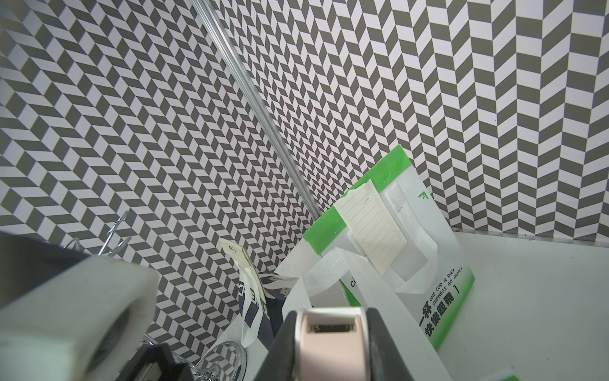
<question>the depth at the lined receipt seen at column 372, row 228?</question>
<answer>Approximately 30.0 centimeters.</answer>
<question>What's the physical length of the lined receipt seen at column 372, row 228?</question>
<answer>About 11.3 centimeters.</answer>
